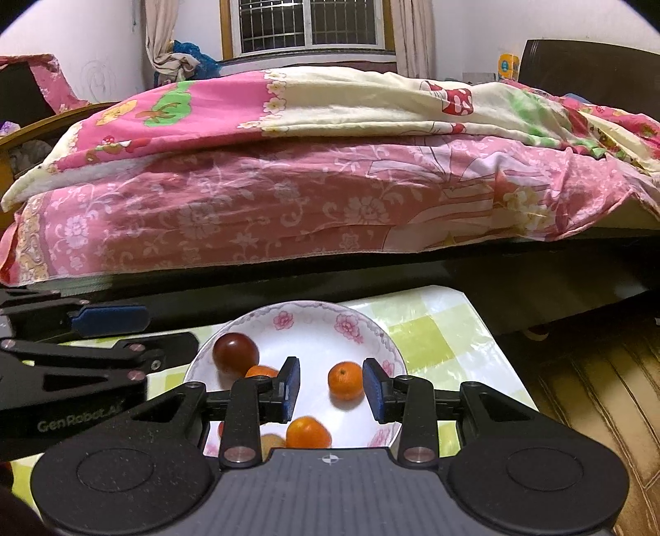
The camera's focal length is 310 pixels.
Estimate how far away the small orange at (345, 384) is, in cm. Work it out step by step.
Actual size ≈ 3.1 cm
Opposite edges: (344, 361), (346, 400)
Apparent size = √((346 − 344)² + (400 − 361)²) = 39 px
Depth = focal length × actual size ÷ apparent size = 310 × 3.1 ÷ 39 = 24.6 cm
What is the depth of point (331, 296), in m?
0.330
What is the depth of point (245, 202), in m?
0.275
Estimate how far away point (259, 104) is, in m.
0.307
